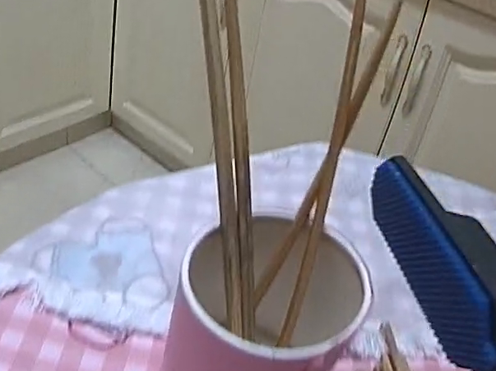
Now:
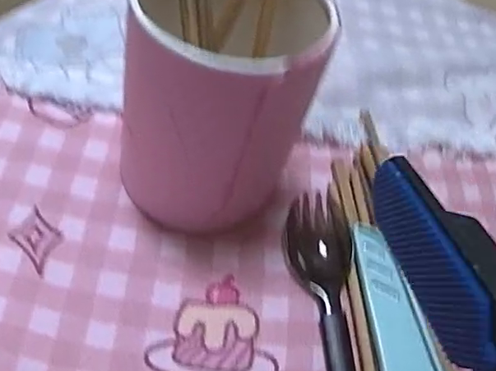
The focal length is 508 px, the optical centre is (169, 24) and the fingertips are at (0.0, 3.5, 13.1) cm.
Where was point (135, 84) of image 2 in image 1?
[180, 344]
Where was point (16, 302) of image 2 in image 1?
out of view
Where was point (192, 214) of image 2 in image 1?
out of view
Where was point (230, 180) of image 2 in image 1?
out of view
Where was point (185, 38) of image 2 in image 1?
[231, 315]
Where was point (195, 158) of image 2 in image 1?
out of view
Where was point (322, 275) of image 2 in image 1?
out of view
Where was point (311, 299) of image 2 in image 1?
out of view
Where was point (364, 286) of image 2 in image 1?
out of view
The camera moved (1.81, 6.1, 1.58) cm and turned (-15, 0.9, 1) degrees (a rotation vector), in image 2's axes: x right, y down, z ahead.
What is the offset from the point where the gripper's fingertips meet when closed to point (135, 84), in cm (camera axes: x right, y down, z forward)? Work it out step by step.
Match in image 1: (180, 344)
Lens distortion: too large to triangulate
Depth ≈ 19.1 cm
Right of the camera = (x − centre x) × depth / focal length = (135 − 169) × 19.1 / 508 = -1.3 cm
Down from the camera = (y − centre y) × depth / focal length = (84 − 24) × 19.1 / 508 = 2.3 cm
From the fingertips = (right, down, depth) − fingertips = (-1.3, 2.3, 19.1) − (0.0, 3.5, 13.1) = (-1.3, -1.2, 6.0) cm
Is that point where the fingertips would close? no
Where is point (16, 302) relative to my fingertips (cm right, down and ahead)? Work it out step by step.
Match in image 1: out of view, so can't triangulate
Depth ≈ 18.7 cm
Right of the camera ≈ -6.5 cm
Down from the camera ≈ 12.0 cm
From the fingertips = (right, down, depth) − fingertips = (-6.5, 12.0, 18.7) − (0.0, 3.5, 13.1) = (-6.5, 8.5, 5.6) cm
Is that point where the fingertips would close? no
